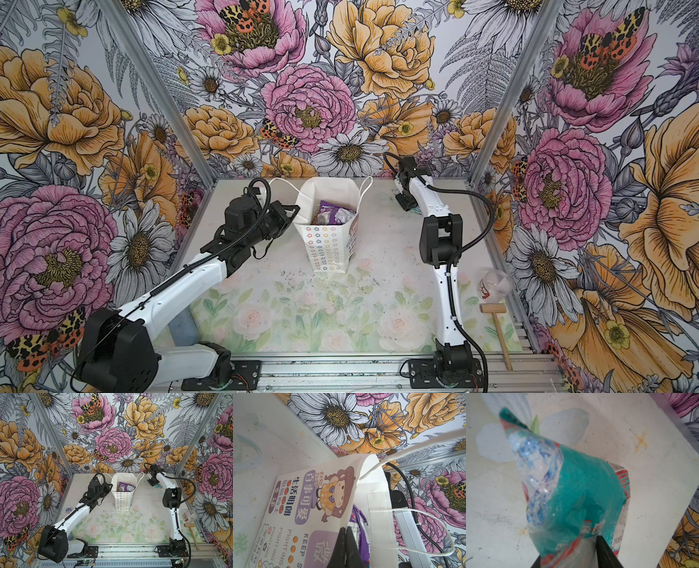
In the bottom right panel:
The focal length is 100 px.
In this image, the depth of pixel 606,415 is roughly thirteen centimetres.
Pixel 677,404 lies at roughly eighteen centimetres from the camera.
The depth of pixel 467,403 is eight centimetres.
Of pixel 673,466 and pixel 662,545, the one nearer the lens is pixel 673,466.
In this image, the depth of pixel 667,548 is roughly twenty-nine centimetres.
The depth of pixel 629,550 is nineteen centimetres.
